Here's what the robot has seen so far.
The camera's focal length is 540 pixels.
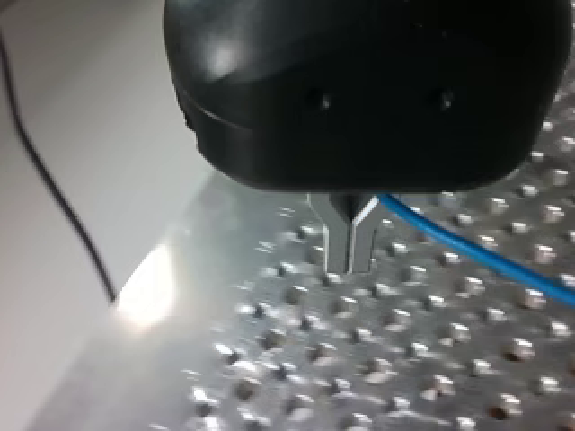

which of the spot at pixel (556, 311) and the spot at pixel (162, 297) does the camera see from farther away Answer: the spot at pixel (162, 297)
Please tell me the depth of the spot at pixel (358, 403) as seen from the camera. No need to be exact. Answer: roughly 174 mm
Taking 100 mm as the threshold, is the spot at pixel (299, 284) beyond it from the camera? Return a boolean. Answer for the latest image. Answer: true
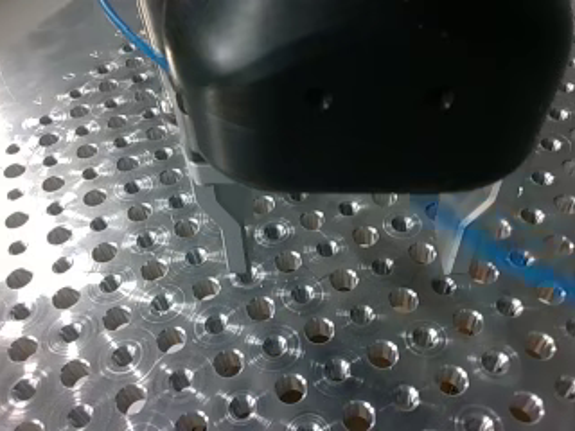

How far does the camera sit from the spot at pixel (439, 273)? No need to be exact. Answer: roughly 174 mm
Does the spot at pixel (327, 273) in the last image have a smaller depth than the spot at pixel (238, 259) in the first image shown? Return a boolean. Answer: true
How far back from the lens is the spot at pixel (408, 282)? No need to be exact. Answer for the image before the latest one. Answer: roughly 201 mm
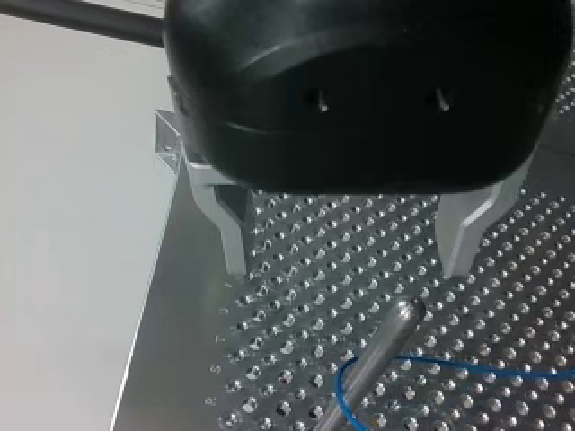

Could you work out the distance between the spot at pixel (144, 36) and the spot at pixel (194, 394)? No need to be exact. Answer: roughly 412 mm
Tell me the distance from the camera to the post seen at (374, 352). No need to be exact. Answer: roughly 216 mm
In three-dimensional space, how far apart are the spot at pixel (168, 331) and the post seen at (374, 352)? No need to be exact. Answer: roughly 167 mm
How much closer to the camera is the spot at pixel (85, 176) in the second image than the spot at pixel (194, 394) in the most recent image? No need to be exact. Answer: 99 mm
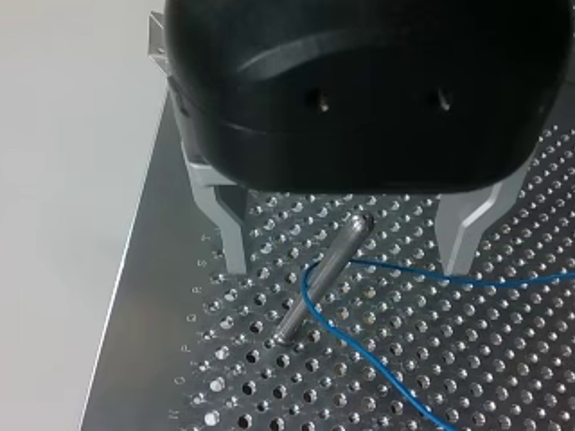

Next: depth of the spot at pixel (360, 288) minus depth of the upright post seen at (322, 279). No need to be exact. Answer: roughly 118 mm
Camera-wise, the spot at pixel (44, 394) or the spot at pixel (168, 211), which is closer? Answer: the spot at pixel (44, 394)
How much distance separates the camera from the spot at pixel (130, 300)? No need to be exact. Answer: roughly 353 mm
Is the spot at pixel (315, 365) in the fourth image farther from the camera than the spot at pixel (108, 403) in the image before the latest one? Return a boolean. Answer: true
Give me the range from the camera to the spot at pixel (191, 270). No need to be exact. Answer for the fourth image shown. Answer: roughly 373 mm
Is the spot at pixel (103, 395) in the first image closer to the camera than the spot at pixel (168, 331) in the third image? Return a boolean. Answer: true
